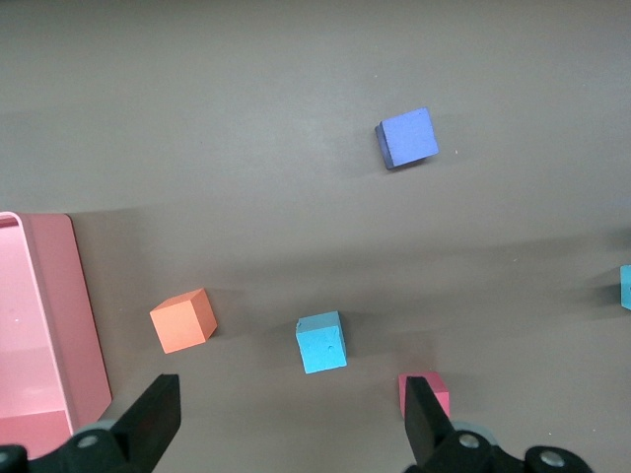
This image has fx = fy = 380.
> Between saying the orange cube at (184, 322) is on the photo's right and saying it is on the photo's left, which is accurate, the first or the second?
the second
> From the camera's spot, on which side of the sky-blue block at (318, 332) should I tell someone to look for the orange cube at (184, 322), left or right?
left
